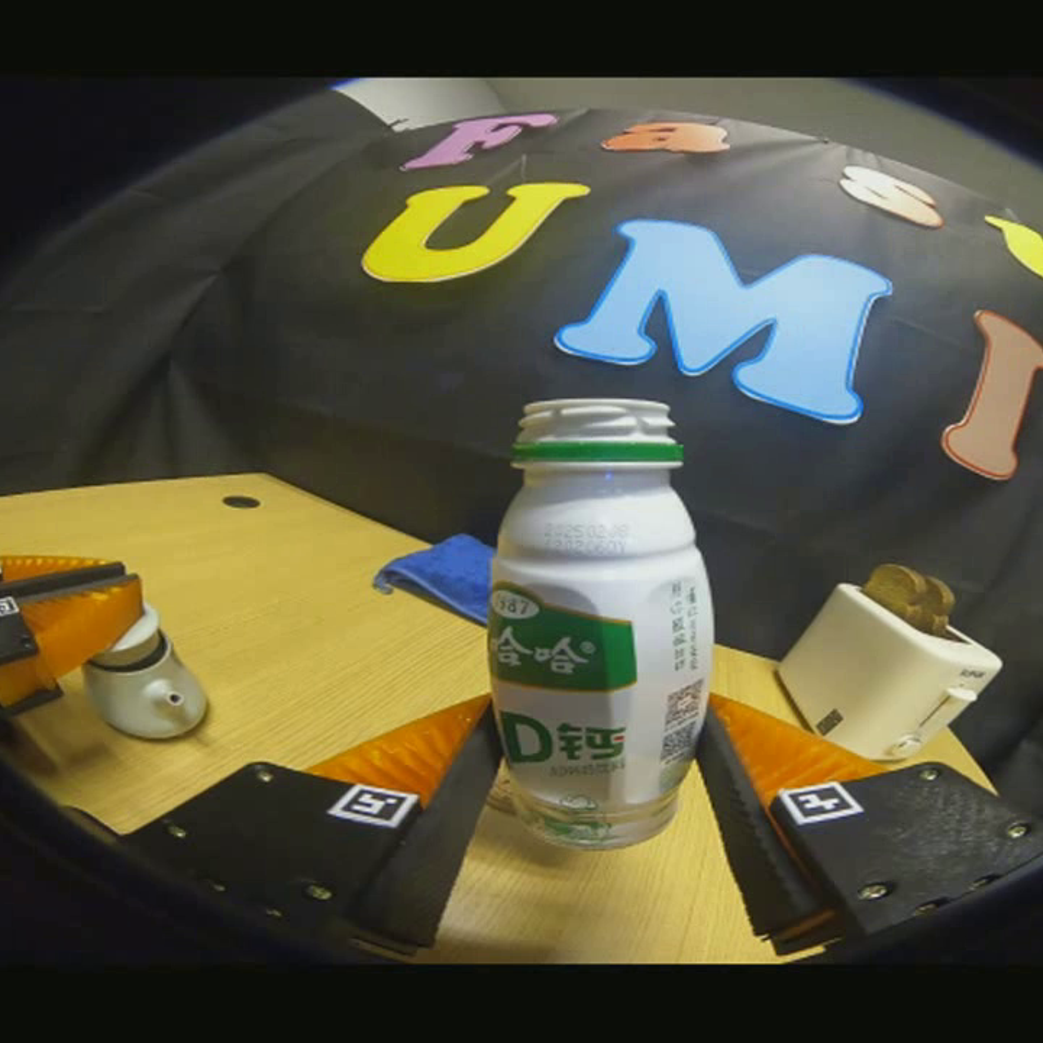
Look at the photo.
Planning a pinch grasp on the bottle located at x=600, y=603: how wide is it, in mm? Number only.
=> 54
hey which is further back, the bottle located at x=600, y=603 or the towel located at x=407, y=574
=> towel
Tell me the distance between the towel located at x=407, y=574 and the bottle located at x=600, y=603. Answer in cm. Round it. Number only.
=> 39
